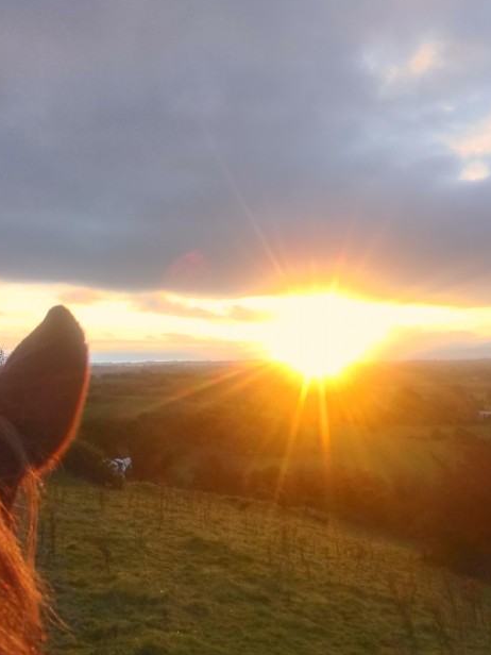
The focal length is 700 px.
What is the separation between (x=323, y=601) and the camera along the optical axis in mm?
11499

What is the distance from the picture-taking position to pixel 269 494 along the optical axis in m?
27.7

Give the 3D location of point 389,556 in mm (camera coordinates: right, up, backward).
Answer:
(4004, -6389, -19276)

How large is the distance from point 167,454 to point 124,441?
2.00 metres

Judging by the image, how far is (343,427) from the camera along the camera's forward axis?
158ft

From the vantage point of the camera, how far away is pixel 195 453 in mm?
32032

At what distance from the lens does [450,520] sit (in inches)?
858

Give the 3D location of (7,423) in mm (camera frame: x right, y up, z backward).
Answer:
(-492, -201, -1442)

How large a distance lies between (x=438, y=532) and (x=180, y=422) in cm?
1552

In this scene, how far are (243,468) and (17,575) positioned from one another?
3037 centimetres

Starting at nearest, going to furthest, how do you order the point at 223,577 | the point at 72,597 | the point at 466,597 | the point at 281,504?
the point at 72,597 < the point at 223,577 < the point at 466,597 < the point at 281,504

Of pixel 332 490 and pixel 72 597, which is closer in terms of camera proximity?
pixel 72 597

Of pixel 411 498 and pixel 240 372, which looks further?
pixel 240 372

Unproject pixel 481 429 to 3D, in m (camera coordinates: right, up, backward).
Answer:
(15.01, -6.49, -44.08)

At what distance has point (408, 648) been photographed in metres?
9.96

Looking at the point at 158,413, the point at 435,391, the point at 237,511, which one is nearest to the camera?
the point at 237,511

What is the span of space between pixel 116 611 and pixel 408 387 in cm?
5972

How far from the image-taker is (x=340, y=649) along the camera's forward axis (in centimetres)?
944

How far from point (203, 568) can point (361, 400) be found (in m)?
47.4

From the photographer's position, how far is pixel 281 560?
13.8m

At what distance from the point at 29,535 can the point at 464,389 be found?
74953mm

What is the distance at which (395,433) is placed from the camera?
152 ft

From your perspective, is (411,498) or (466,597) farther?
(411,498)
